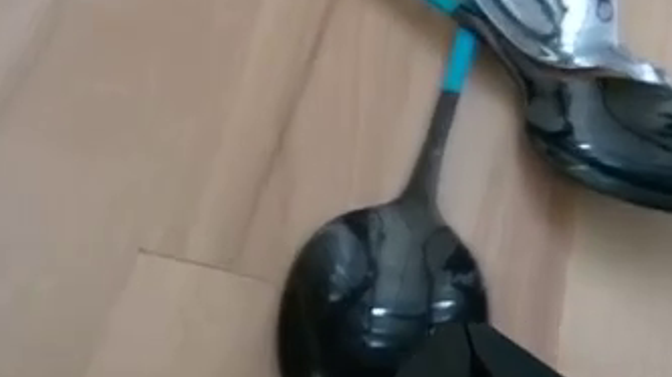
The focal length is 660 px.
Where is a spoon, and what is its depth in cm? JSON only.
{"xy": [384, 275], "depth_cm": 12.7}
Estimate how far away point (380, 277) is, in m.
0.13
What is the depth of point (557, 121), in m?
0.15
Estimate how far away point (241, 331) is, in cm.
13.6
